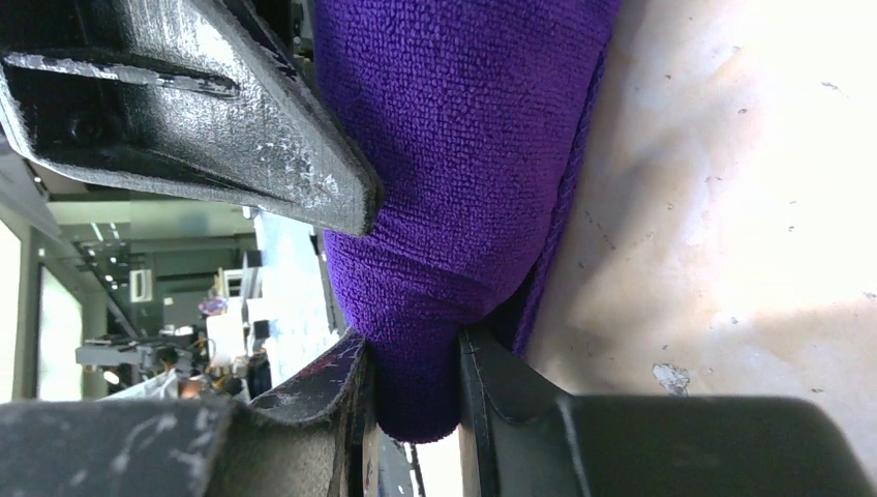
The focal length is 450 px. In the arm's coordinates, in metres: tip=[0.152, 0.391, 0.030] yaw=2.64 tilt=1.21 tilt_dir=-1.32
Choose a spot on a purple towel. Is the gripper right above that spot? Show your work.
Purple towel: at (458, 80)
Where the gripper would land: (482, 305)
Gap right in the image ≈ 0.051 m (measured in the arm's xy plane; from this camera angle, the point appears left of the landing spot)
Gap up in the image ≈ 0.061 m
Image right, in the arm's axes = (cos(yaw), sin(yaw)) = (cos(2.64), sin(2.64)) = (-0.877, 0.481)
Image up, in the arm's axes = (-sin(yaw), cos(yaw)) = (-0.481, -0.877)
Move = gap right × image right + gap up × image up = 0.051 × (-0.877, 0.481) + 0.061 × (-0.481, -0.877) = (-0.074, -0.029) m
Goal = tip + move = (0.152, 0.391) + (-0.074, -0.029) = (0.078, 0.362) m
Distance to move = √((-0.074)² + (-0.029)²) = 0.079 m
Lined up (within 0.02 m)? 0.079 ≥ 0.02, so no
